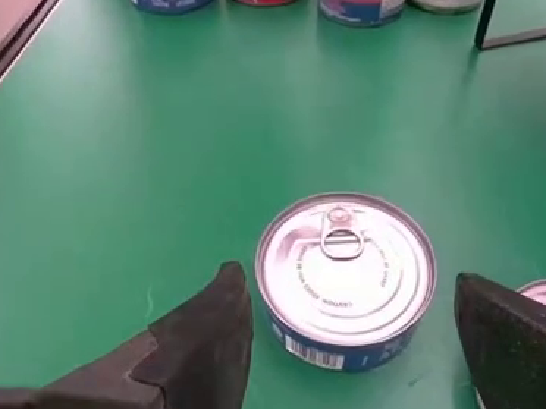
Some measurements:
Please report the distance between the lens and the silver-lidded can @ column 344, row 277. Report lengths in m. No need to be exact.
The silver-lidded can @ column 344, row 277 sits about 0.22 metres away.

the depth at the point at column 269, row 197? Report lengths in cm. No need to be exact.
Estimated at 30 centimetres.

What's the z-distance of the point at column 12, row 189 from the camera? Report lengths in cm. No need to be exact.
The camera is 32 centimetres from the point at column 12, row 189.

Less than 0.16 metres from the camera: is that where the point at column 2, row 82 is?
No.

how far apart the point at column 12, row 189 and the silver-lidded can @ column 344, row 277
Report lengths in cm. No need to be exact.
About 22 centimetres.

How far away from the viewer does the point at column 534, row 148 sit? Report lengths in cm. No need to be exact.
About 31 centimetres.

